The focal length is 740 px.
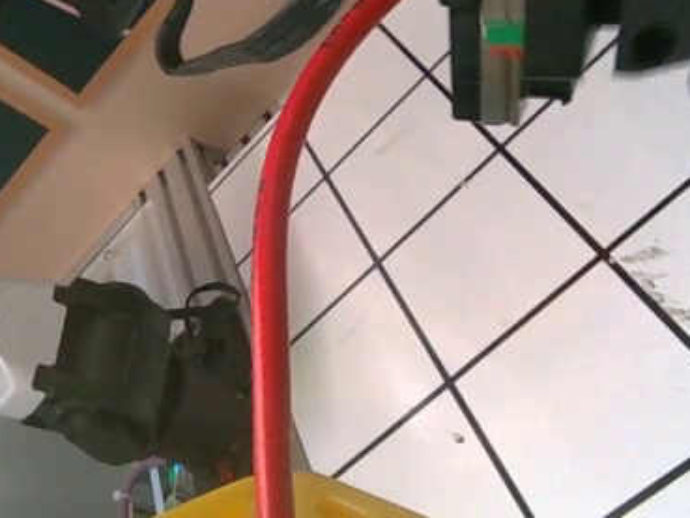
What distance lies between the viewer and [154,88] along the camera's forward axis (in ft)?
2.14

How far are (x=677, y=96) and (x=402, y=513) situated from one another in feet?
1.17

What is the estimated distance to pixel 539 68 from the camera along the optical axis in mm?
116

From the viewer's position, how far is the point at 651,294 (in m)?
0.35

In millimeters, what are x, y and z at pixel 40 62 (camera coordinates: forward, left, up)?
(599, 258, 167)

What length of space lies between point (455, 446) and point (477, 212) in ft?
0.44

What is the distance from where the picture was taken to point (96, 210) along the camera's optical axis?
709 millimetres

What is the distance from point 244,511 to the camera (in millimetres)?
80

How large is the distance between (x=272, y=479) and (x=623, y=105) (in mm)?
378

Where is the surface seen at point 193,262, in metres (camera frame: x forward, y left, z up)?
(0.600, 0.125, -0.003)

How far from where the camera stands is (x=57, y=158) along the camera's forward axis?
0.66 meters

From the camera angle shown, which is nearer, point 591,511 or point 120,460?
point 591,511

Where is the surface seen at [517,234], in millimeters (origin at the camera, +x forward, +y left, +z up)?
(409, -91, 13)

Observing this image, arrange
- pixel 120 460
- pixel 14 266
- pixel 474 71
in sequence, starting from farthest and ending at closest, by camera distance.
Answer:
pixel 14 266
pixel 120 460
pixel 474 71

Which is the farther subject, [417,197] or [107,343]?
[417,197]

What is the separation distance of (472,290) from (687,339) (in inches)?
4.47

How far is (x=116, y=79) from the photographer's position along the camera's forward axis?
63.2 cm

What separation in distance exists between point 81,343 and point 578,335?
24.7cm

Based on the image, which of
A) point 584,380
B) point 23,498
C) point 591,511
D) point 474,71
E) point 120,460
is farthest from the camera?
point 23,498

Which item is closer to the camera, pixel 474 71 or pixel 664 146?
pixel 474 71

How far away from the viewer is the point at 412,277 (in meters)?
0.44

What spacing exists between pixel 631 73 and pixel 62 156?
2.064 feet

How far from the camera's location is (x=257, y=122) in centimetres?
70.6
